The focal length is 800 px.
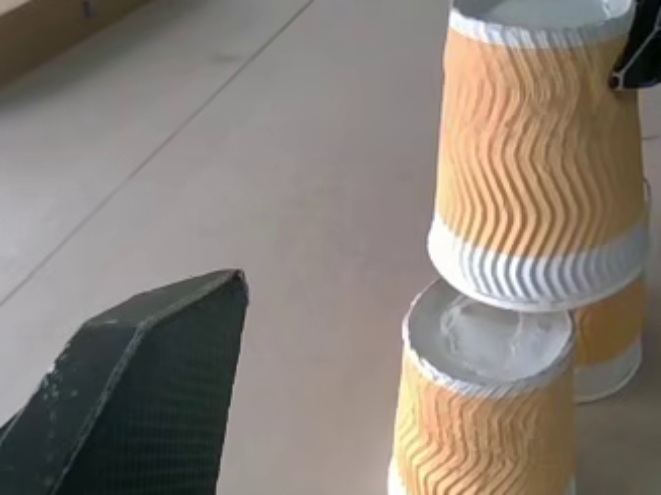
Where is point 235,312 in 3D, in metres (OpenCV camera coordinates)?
(-0.011, 0.008, 0.099)

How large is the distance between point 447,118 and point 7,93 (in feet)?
1.385

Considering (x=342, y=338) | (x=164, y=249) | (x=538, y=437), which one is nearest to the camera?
(x=538, y=437)

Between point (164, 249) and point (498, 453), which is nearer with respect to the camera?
point (498, 453)

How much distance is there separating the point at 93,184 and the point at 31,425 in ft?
1.407

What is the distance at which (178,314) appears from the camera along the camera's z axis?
8.3 centimetres

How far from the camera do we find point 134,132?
0.521m

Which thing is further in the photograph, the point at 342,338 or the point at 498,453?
the point at 342,338

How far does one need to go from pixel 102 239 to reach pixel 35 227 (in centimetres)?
4.2

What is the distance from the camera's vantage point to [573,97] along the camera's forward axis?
21.3 cm

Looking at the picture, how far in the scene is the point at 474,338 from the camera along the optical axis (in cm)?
24.8

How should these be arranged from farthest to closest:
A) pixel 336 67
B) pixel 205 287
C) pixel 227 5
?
1. pixel 227 5
2. pixel 336 67
3. pixel 205 287

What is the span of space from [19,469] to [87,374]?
0.033ft

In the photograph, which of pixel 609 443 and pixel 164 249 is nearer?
pixel 609 443

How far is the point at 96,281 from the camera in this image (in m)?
0.411

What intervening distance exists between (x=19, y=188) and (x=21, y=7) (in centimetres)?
16.6

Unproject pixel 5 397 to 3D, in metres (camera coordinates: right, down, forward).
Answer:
(-0.135, 0.063, 0.356)

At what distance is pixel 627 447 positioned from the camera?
0.977 ft

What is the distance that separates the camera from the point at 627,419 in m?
0.308

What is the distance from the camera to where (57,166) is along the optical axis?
19.63 inches

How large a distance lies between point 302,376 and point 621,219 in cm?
16.4

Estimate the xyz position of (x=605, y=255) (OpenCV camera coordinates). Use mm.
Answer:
(83, 3, 234)

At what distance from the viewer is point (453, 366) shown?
9.44 inches
